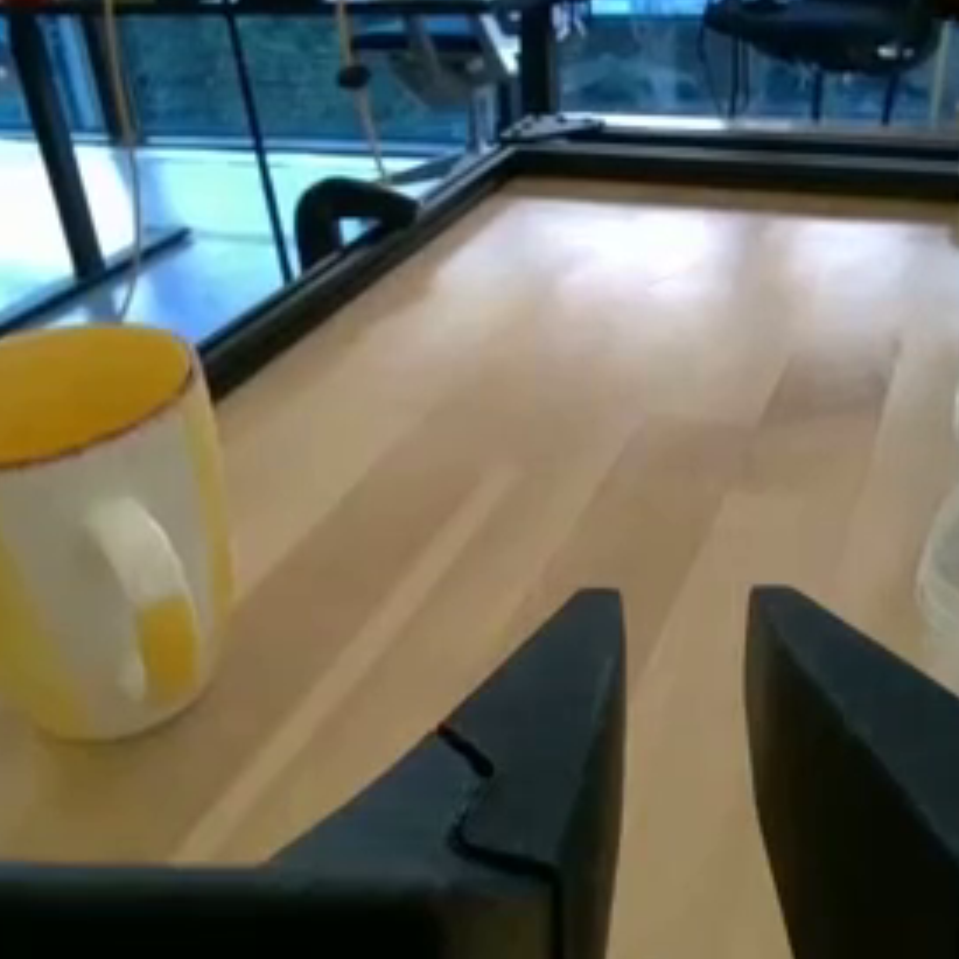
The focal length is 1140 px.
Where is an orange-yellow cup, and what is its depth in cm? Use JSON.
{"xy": [64, 512], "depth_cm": 27.7}
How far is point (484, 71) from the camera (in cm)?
237.3
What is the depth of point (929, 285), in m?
0.591
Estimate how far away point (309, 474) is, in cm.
45.0
